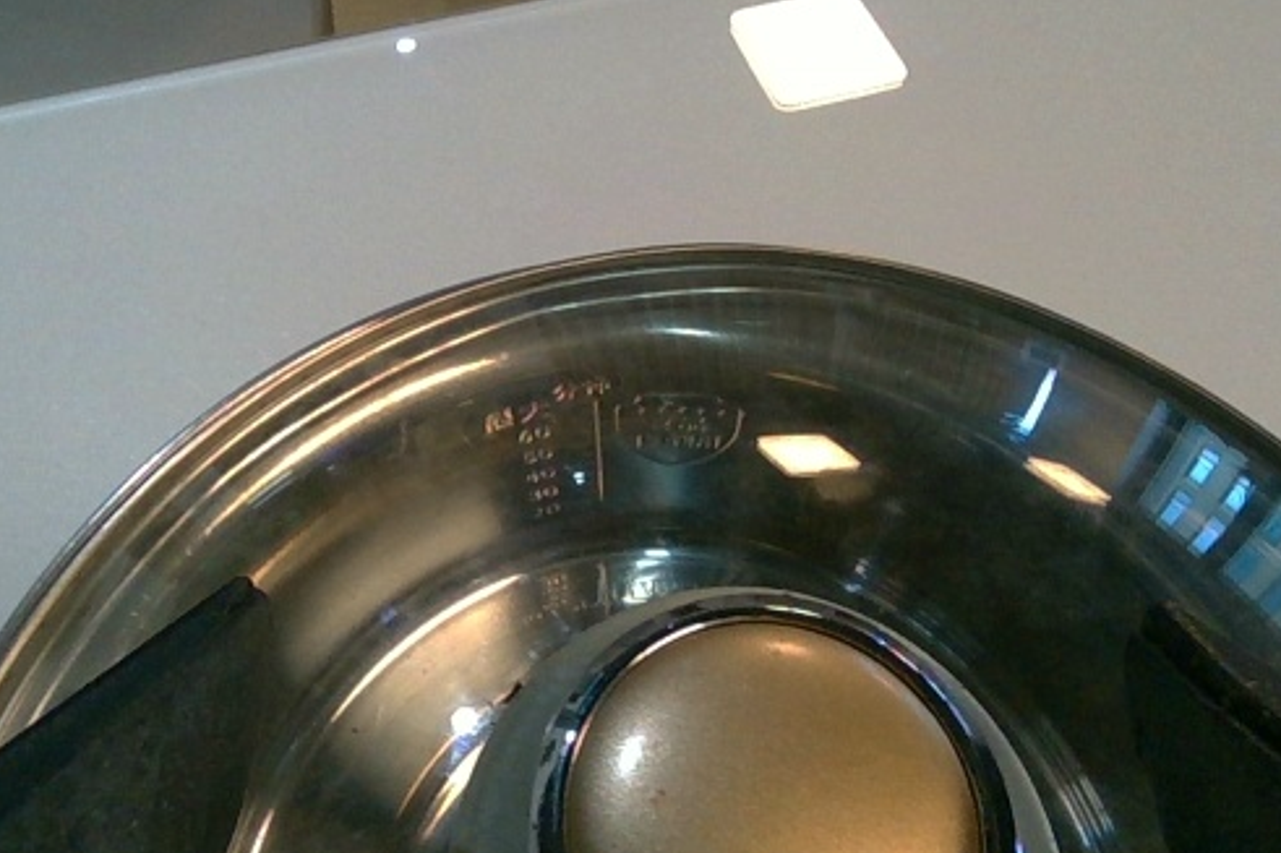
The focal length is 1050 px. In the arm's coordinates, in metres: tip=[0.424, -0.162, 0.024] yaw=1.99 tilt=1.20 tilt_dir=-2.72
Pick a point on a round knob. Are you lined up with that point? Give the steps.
Round knob: at (773, 823)
Going straight down, the gripper lands at: (689, 637)
Offset right in the picture ≈ 0.007 m
Offset up in the picture ≈ -0.018 m
Picture right, in the arm's axes = (cos(yaw), sin(yaw)) = (cos(1.99), sin(1.99)) = (-0.407, 0.913)
Picture up, in the arm's axes = (-sin(yaw), cos(yaw)) = (-0.913, -0.407)
Move = offset right × picture right + offset up × picture up = 0.007 × (-0.407, 0.913) + (-0.018) × (-0.913, -0.407) = (0.014, 0.014) m
Target = tip + move = (0.424, -0.162) + (0.014, 0.014) = (0.438, -0.148) m
Distance to move = √(0.014² + 0.014²) = 0.01980 m
Lined up (within 0.02 m)? 0.01980 < 0.02, so yes
